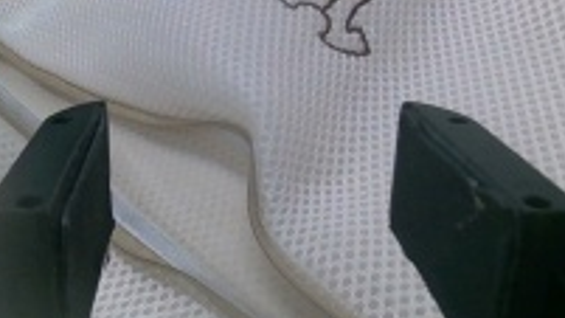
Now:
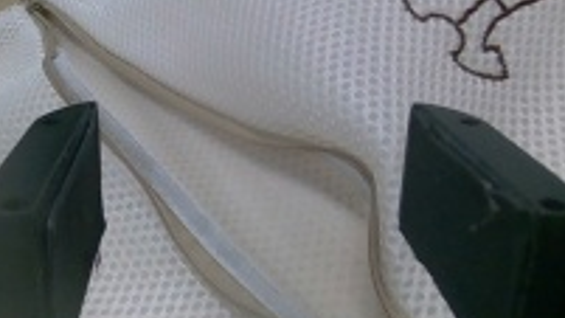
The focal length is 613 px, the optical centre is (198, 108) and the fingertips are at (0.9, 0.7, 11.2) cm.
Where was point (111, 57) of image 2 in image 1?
[32, 69]
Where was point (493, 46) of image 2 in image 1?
[356, 28]
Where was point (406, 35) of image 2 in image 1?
[278, 20]
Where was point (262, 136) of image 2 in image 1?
[161, 119]
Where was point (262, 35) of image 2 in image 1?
[162, 33]
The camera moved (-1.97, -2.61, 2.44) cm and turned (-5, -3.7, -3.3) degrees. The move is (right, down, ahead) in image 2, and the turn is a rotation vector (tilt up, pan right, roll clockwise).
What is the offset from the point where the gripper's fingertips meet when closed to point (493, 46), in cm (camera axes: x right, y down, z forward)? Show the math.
Match in image 1: (356, 28)
Lens distortion: small
With the camera's turn undone = (356, 28) rotated by (5, 3.7, 3.3) degrees = (408, -18)
Parallax in x = 408 − 493 = -85 px
Pixels from centre = 408 − 198 = 210 px
Depth = (focal length × move right − pixels from centre × move ahead) / parallax = (613 × (-1.97) − 210 × 2.44) / (-85) = (-1207.61 − 512.4) / (-85) = -1720.01 / (-85) = 20.2 cm
Right of the camera = (x − centre x) × depth / focal length = (493 − 198) × 20.2 / 613 = 9.7 cm
Down from the camera = (y − centre y) × depth / focal length = (46 − 108) × 20.2 / 613 = -2.0 cm
From the fingertips = (right, down, depth) − fingertips = (9.7, -2.0, 20.2) − (0.9, 0.7, 11.2) = (8.8, -2.7, 9.0) cm
Between the fingers? no
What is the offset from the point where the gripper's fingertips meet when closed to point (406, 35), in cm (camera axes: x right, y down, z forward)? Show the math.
Match in image 1: (278, 20)
Lens distortion: small
With the camera's turn undone = (278, 20) rotated by (5, 3.7, 3.3) degrees = (327, -31)
Parallax in x = 327 − 406 = -79 px
Pixels from centre = 327 − 198 = 129 px
Depth = (focal length × move right − pixels from centre × move ahead) / parallax = (613 × (-1.97) − 129 × 2.44) / (-79) = (-1207.61 − 314.76) / (-79) = -1522.37 / (-79) = 19.3 cm
Right of the camera = (x − centre x) × depth / focal length = (406 − 198) × 19.3 / 613 = 6.5 cm
Down from the camera = (y − centre y) × depth / focal length = (35 − 108) × 19.3 / 613 = -2.3 cm
From the fingertips = (right, down, depth) − fingertips = (6.5, -2.3, 19.3) − (0.9, 0.7, 11.2) = (5.6, -3.0, 8.1) cm
Between the fingers? no
